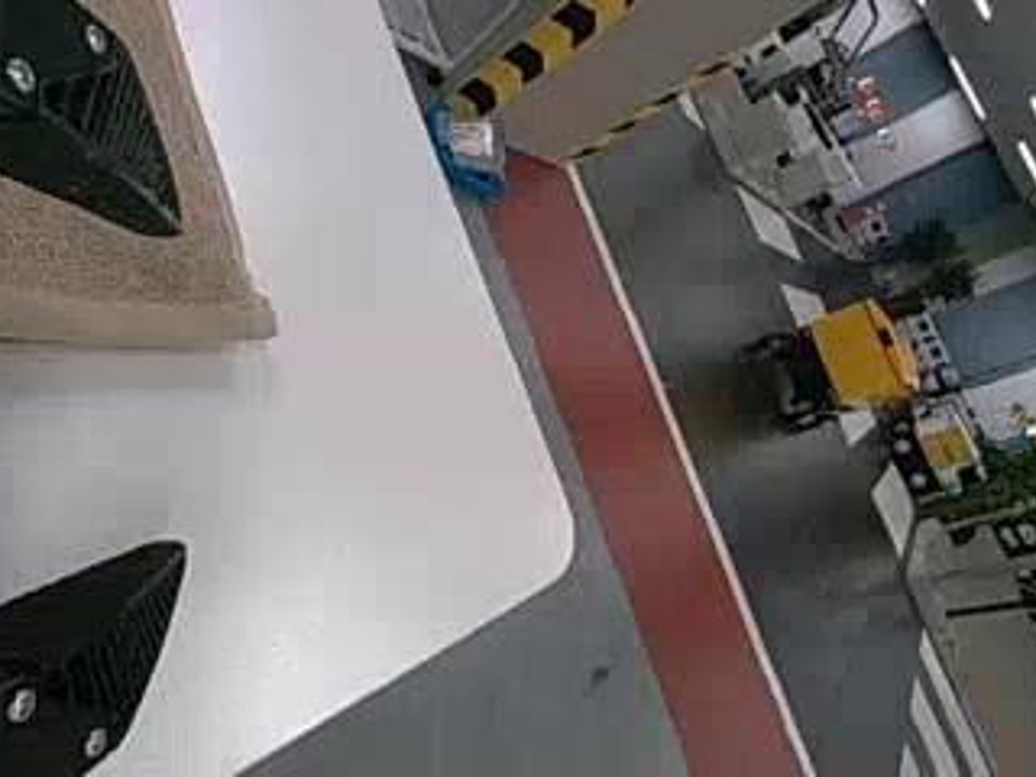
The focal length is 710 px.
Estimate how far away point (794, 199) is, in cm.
757.9
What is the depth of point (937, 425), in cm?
723.0
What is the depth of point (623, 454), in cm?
242.6
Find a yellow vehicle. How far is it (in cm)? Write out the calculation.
Location: (843, 364)
Edge pixels: (818, 321), (850, 409)
Apparent span = sqrt((850 - 818)**2 + (409 - 321)**2) = 94 px
Physical span ~ 55.0 cm
Distance from the camera = focal length * physical span / apparent span = 710 * 55.0 / 94 = 415.4 cm
